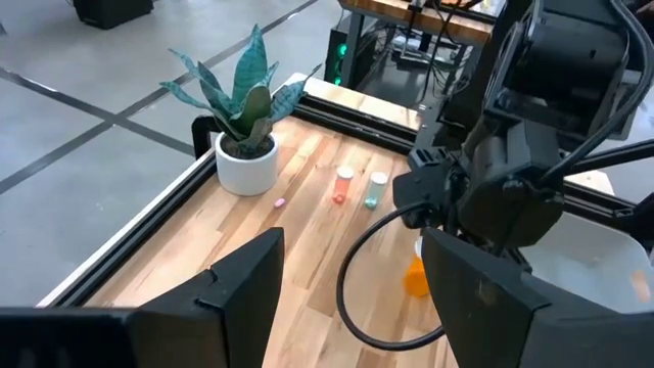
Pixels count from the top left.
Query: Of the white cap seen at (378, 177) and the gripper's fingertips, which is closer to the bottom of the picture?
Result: The gripper's fingertips are nearer the bottom of the picture than the white cap seen at (378, 177).
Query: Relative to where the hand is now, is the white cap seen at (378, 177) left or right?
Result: Right, as far as I can tell.
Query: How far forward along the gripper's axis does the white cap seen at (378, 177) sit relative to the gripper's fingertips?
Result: 42.8 cm in the pointing direction.
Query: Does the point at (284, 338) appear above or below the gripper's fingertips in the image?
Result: In the image, the point at (284, 338) is below the gripper's fingertips.
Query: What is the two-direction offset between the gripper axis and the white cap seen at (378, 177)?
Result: It's 7.0 cm to the right and 11.9 cm down.
